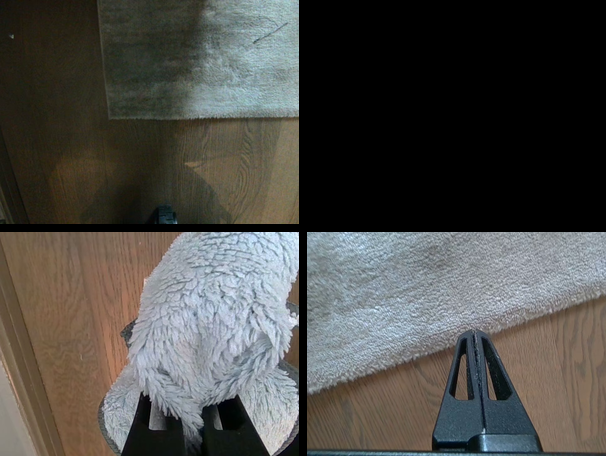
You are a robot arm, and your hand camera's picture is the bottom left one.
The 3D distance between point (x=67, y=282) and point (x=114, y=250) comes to 94mm.
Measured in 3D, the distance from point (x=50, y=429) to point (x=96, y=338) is 227mm.
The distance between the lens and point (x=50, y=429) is 564mm.
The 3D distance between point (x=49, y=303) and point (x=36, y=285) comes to 33mm.
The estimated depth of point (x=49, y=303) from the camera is 468mm.
